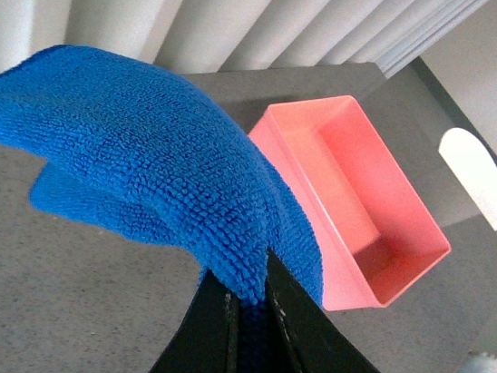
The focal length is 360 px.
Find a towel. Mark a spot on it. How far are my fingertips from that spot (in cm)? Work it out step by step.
Where the fingertips would meet: at (238, 253), depth ~ 10.2 cm
Towel: at (151, 161), depth ~ 10.2 cm
Ahead = object depth - fingertip depth = 10.2 - 10.2 = 0.0 cm
Right of the fingertips ~ -2.4 cm
Down from the fingertips ~ -2.6 cm
Total distance = sqrt(ahead**2 + right**2 + down**2) = sqrt(0.0**2 + (-2.4)**2 + (-2.6)**2) = 3.5 cm
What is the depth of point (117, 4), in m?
0.451
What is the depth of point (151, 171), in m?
0.100
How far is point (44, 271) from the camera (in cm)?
39.8
